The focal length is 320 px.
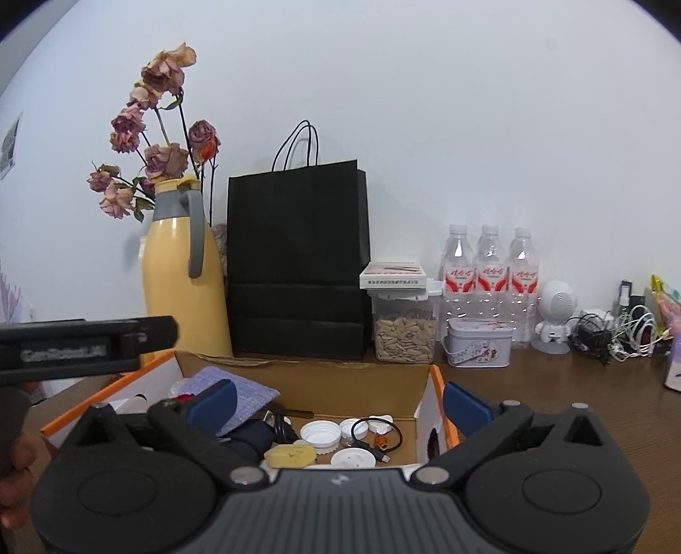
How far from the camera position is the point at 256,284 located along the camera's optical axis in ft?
1.801

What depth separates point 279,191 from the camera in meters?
0.511

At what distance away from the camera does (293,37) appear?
0.516 m

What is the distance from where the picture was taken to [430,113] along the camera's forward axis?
0.511 m

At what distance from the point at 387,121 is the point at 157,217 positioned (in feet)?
1.479

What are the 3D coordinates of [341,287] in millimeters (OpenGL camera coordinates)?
(0, 32, -509)

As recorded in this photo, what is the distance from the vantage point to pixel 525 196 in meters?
0.509

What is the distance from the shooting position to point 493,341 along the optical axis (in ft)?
1.492

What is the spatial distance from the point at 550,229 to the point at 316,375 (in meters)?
0.523

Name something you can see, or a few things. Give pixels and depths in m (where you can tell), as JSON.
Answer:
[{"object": "yellow block", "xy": [290, 455], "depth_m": 0.196}, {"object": "lilac knitted cloth", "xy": [251, 394], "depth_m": 0.301}, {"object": "brown wooden bench", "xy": [596, 405]}, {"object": "black paper bag", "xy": [298, 264], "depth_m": 0.524}, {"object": "black looped cable", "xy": [379, 431]}]

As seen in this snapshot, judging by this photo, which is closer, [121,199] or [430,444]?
[430,444]

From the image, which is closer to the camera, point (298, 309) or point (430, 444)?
point (430, 444)

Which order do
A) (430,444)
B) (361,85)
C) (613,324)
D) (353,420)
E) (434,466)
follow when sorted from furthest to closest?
(361,85) > (613,324) > (353,420) > (430,444) > (434,466)

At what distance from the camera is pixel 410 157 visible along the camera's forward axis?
1.781ft

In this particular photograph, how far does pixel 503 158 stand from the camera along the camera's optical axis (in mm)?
502

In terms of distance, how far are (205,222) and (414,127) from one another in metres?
0.418

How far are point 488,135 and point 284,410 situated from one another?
591mm

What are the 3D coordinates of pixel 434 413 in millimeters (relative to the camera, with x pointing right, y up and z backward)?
(80, -91, -254)
